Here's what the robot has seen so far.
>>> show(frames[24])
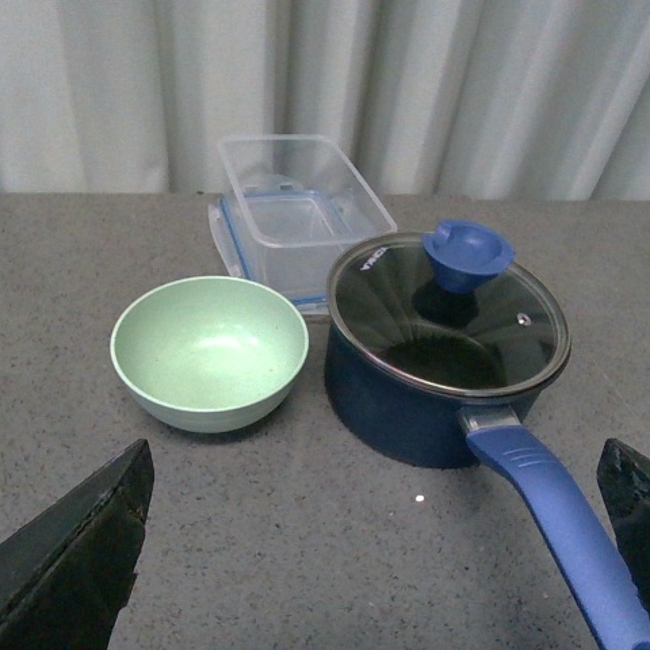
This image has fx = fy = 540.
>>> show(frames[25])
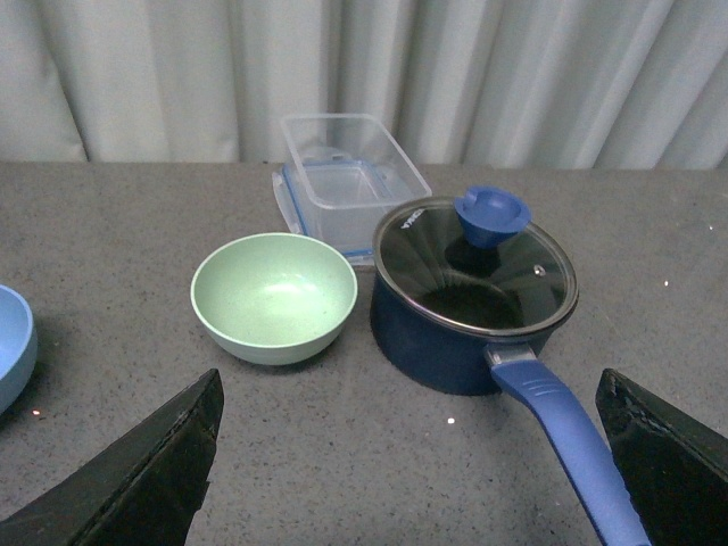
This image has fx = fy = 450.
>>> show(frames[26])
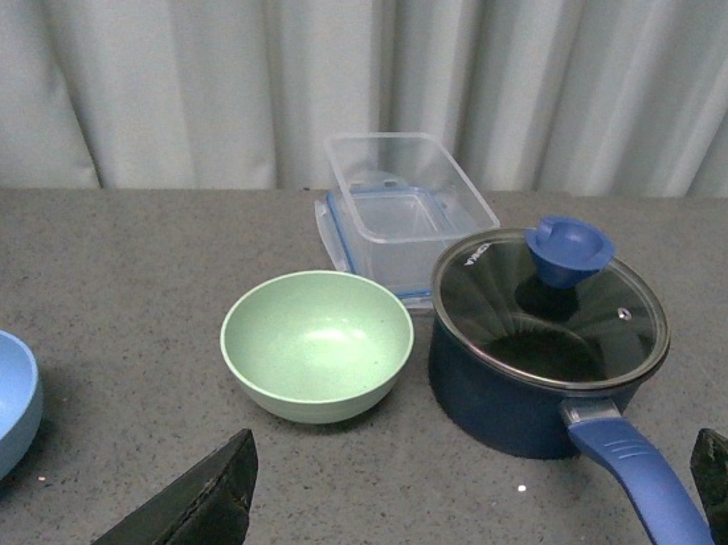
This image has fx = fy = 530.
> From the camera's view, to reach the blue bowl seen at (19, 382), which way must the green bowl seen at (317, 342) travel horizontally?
left
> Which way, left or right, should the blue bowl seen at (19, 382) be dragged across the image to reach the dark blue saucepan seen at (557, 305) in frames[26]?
right
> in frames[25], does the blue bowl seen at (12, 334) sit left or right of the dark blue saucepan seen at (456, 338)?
left
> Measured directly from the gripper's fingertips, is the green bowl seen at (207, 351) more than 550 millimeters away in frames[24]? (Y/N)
N
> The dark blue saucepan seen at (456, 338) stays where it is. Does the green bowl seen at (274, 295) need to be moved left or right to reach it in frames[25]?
right
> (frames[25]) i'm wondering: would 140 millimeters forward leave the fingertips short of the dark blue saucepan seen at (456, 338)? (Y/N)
Y
